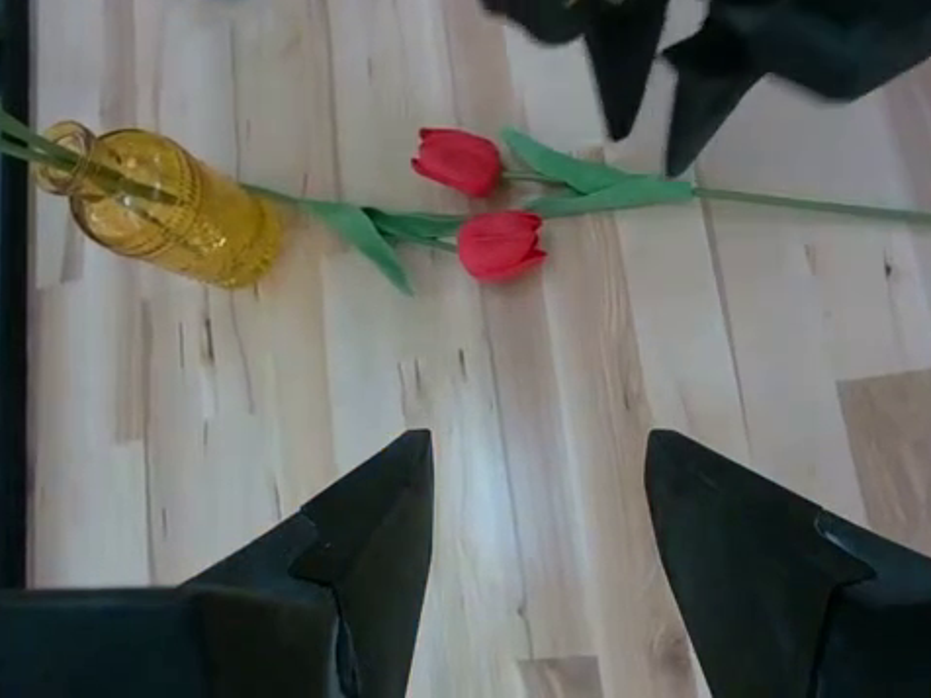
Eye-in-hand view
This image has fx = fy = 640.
Should a centred tool travel towards or away from the left side of the frame to grab the green leaf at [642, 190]?
Answer: away from
Splitting the image down the middle, would the right piece hold less or more of the green leaf than the left piece?
Answer: more
